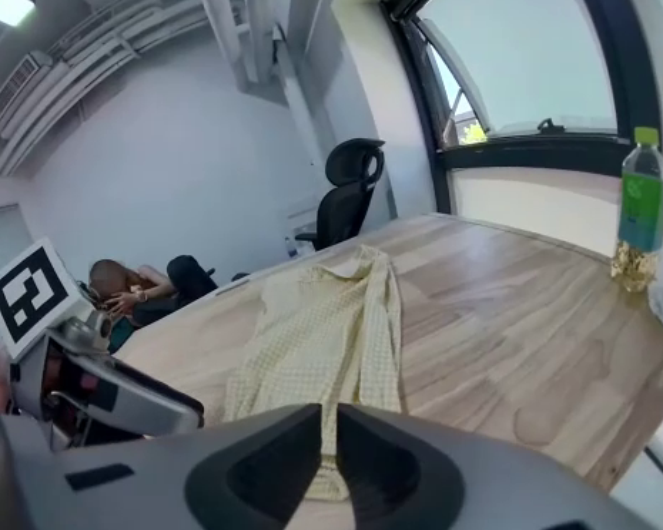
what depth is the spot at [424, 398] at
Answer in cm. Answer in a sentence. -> The depth of the spot at [424, 398] is 15.1 centimetres.
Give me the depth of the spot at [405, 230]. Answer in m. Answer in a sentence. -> The distance from the camera to the spot at [405, 230] is 0.582 metres.
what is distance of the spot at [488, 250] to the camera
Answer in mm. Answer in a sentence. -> The spot at [488, 250] sits 347 millimetres from the camera.
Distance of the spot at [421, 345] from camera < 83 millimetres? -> no
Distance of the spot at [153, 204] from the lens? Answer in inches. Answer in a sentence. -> The spot at [153, 204] lies at roughly 63.5 inches from the camera.
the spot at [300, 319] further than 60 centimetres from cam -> no
